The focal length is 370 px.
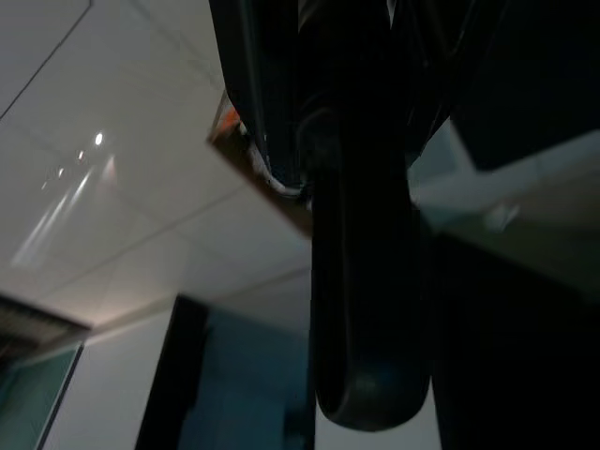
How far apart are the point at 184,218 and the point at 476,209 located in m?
0.73

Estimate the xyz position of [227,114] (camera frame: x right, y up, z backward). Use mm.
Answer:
(-111, 175, -573)

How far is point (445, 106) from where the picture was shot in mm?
70

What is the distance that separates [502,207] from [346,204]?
0.94m

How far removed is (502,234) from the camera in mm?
951

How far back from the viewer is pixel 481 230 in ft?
3.09

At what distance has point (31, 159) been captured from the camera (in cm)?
87.3

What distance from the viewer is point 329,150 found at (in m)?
0.07

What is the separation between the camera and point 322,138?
0.07 meters

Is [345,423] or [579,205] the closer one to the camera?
[345,423]

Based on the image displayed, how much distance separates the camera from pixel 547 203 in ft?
2.84

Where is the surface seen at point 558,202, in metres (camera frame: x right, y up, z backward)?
(0.599, 0.061, -0.860)

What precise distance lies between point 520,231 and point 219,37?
1.05m

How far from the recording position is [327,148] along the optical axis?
2.64 inches

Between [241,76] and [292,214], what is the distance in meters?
0.67

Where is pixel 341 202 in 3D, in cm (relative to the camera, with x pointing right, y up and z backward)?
(0.7, 0.4, -6.0)

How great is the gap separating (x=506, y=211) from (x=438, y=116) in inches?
36.82

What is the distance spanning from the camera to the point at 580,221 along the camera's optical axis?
90.3 cm
